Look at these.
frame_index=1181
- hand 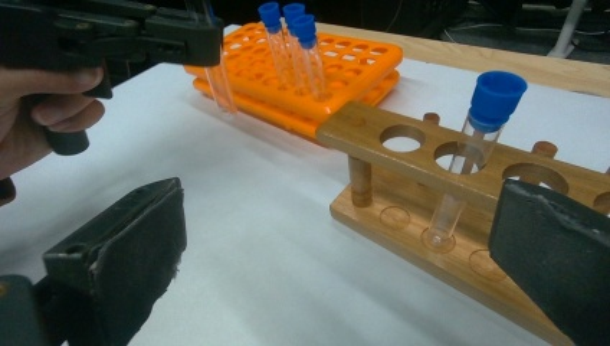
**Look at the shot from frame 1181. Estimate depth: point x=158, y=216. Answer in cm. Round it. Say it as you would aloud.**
seven centimetres

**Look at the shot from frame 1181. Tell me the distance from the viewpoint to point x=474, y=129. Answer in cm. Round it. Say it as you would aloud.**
twelve centimetres

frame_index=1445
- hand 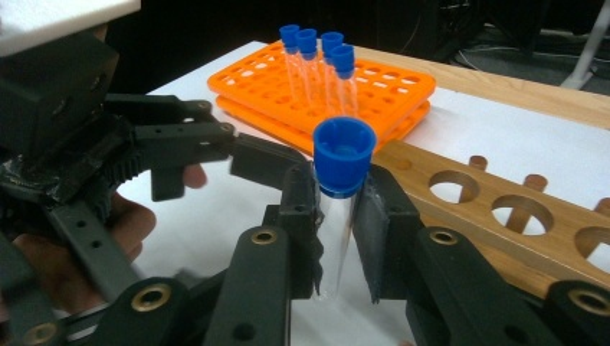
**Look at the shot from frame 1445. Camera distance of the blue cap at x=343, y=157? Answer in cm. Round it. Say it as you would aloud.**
seven centimetres

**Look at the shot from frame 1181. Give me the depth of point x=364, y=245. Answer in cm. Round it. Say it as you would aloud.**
twenty-two centimetres

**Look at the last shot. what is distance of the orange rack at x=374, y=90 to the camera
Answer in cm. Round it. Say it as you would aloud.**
thirty centimetres

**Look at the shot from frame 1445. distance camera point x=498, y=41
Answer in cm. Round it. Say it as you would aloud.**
one hundred seventy-eight centimetres

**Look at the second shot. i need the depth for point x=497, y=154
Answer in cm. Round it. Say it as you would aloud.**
twenty-eight centimetres

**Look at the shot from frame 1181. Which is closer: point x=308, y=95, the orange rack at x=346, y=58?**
point x=308, y=95

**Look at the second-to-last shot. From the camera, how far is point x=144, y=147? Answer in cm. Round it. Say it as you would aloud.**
thirty-six centimetres

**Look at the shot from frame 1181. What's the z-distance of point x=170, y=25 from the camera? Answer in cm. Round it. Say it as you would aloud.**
seventeen centimetres

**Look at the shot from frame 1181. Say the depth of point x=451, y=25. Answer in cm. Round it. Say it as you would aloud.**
one hundred seventy-nine centimetres

